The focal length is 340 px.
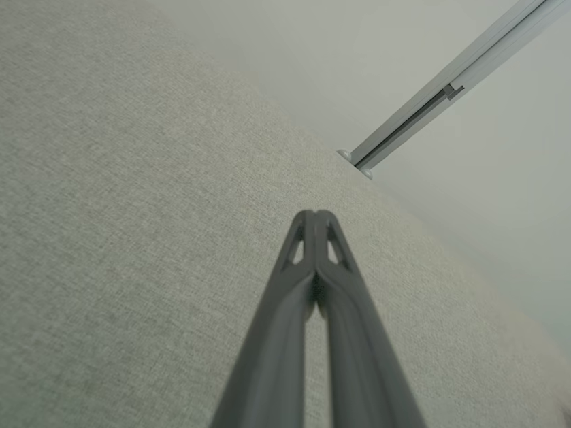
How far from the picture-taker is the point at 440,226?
0.807 metres

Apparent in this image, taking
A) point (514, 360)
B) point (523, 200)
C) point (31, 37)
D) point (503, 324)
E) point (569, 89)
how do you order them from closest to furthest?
point (31, 37)
point (514, 360)
point (503, 324)
point (569, 89)
point (523, 200)

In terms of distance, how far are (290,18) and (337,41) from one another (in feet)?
0.325

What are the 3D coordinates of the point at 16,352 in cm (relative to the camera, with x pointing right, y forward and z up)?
(-10.8, 14.4, -5.6)

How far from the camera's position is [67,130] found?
8.31 inches

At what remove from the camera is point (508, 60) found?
1.810ft

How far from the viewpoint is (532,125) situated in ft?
1.986

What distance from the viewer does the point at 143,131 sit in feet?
0.805

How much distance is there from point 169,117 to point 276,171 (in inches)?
3.92

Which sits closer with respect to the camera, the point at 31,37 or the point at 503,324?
the point at 31,37

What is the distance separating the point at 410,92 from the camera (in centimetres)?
63.6

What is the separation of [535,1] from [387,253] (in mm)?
529

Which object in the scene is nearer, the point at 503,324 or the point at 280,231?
the point at 280,231

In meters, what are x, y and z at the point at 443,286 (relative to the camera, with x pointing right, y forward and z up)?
(0.185, 0.376, -0.085)

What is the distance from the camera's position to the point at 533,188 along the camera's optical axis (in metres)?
0.681

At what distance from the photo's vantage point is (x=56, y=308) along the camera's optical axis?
159 millimetres

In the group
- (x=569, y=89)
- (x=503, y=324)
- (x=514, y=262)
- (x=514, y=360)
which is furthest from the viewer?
(x=514, y=262)

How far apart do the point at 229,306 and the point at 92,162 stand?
11.9cm

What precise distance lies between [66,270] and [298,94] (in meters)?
0.615

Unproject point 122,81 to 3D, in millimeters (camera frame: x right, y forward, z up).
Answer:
(-125, 265, 103)

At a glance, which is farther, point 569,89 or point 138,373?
point 569,89

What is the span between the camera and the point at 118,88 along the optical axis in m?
0.257

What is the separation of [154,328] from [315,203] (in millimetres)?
182
